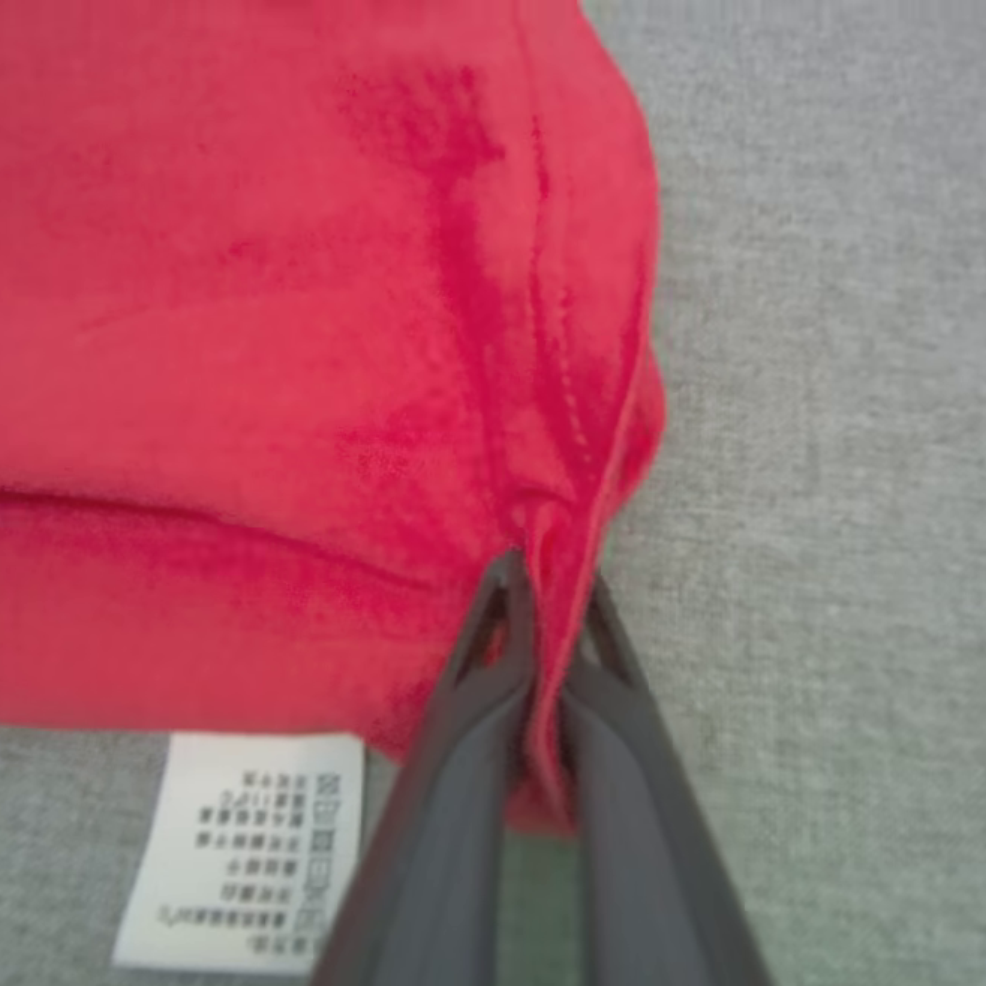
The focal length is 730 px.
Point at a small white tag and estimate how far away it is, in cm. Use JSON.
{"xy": [245, 845], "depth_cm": 8.9}
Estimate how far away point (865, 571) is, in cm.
10.0
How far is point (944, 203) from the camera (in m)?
0.124
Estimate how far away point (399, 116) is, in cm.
11.6
